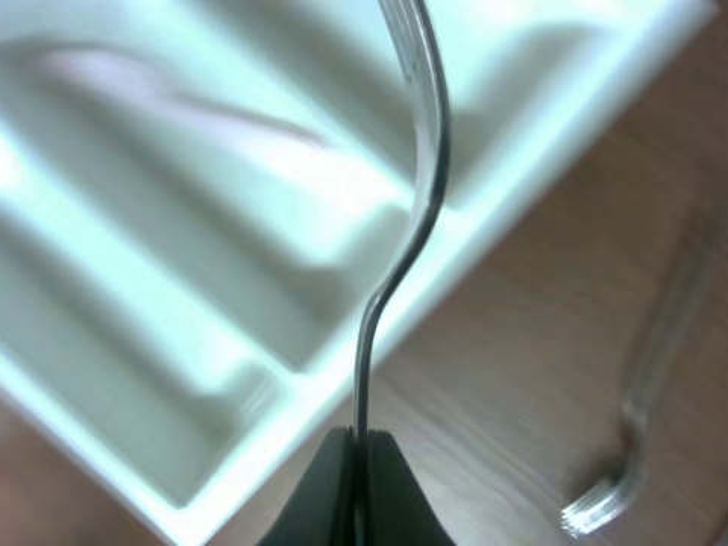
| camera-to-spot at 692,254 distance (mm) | 242 |
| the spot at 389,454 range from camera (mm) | 79 |
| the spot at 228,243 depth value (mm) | 273 |
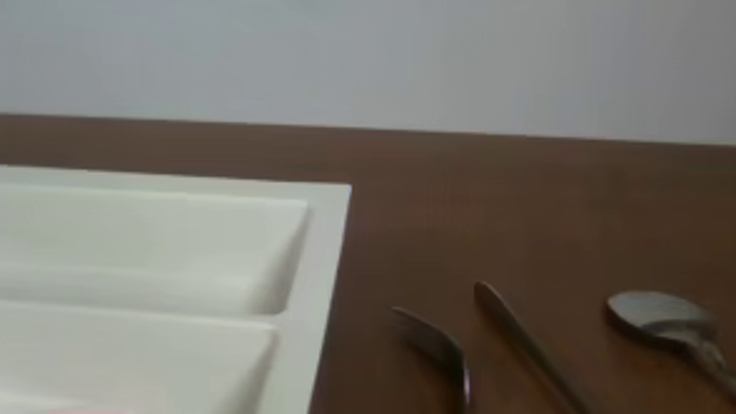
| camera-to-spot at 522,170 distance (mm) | 567 |
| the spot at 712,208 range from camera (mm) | 528 |
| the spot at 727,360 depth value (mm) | 394 |
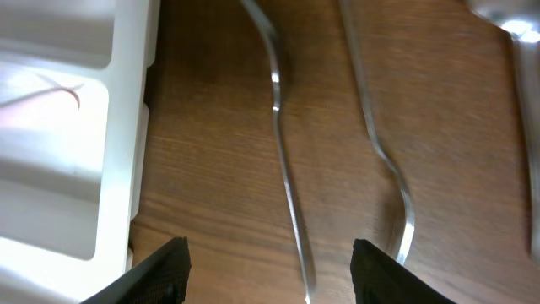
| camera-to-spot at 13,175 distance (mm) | 207 |
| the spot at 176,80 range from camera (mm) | 181 |
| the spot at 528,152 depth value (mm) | 148 |
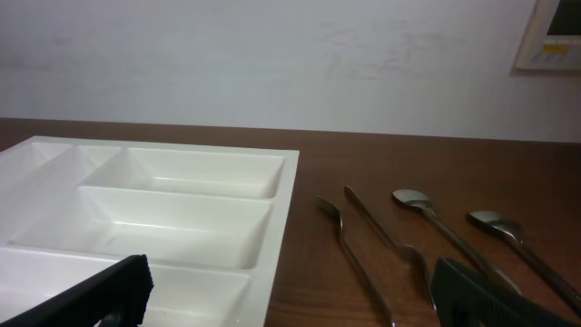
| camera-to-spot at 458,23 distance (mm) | 484 |
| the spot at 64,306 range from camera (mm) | 62 |
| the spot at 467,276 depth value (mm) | 76 |
